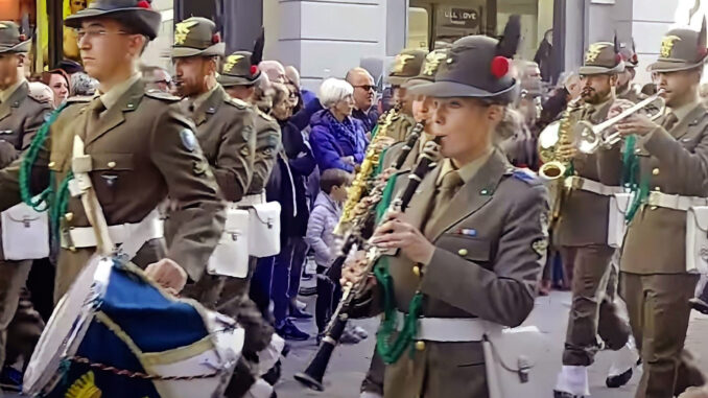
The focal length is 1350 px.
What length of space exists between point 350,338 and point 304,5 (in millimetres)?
6966

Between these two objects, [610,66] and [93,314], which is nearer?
[93,314]

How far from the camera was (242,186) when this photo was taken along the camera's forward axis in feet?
24.2

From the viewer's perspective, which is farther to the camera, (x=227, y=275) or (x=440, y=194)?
(x=227, y=275)

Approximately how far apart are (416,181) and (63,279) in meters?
1.49

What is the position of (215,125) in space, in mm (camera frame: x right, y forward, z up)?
(-756, 7355, 400)

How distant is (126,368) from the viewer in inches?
161

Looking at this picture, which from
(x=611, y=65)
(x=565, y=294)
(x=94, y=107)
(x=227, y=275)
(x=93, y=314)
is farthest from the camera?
(x=565, y=294)

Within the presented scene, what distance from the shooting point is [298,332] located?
1017 cm

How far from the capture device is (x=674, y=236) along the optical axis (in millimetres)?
7180

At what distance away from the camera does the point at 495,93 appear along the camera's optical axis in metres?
4.21

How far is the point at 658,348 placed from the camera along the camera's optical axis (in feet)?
23.3

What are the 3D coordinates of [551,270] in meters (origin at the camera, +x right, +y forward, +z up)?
(1.86, 12.62, -0.67)

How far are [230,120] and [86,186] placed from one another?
258 centimetres

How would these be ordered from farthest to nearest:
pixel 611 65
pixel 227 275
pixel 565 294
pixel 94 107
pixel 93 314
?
pixel 565 294 > pixel 611 65 > pixel 227 275 > pixel 94 107 > pixel 93 314

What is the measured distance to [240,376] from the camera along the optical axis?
715cm

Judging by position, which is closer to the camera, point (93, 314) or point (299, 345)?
point (93, 314)

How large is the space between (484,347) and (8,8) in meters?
12.8

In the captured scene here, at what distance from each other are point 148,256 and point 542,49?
8.67 m

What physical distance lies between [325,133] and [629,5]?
865cm

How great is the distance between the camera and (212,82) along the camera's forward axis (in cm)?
756

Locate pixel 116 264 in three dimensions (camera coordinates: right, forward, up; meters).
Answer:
(-0.71, 4.03, -0.20)

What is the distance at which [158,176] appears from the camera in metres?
4.96
